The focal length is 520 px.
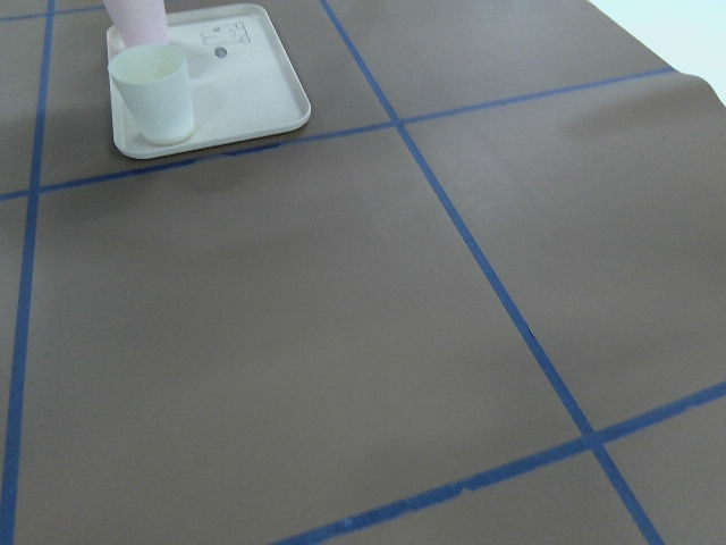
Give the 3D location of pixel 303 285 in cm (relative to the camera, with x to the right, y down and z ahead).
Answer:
(-5.4, 1.3, 46.4)

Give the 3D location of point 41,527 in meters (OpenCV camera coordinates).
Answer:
(-0.209, 0.166, 0.337)

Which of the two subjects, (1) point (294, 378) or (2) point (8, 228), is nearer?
(1) point (294, 378)

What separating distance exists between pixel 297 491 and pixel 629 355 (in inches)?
11.00

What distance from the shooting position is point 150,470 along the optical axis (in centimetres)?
36.1

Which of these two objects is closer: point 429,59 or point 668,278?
point 668,278

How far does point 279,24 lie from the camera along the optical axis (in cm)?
76.3

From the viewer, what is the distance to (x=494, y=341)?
0.431 meters

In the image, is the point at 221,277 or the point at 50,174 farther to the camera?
the point at 50,174

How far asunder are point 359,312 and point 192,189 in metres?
0.231

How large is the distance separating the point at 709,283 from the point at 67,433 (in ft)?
1.784

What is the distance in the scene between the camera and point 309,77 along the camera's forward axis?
26.59 inches

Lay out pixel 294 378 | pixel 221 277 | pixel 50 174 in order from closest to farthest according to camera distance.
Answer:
1. pixel 294 378
2. pixel 221 277
3. pixel 50 174

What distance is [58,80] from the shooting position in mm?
666

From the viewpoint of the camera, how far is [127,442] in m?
0.374

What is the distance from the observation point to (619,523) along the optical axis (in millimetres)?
344

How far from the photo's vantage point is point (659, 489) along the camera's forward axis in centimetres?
35.7

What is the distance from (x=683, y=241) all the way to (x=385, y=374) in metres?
0.324

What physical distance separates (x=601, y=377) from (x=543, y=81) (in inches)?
16.76

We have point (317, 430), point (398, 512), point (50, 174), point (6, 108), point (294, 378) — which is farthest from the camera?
point (6, 108)

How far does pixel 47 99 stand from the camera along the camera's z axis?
0.639 meters

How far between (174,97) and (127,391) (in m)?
0.305

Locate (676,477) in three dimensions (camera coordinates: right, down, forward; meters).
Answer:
(0.217, 0.143, 0.363)
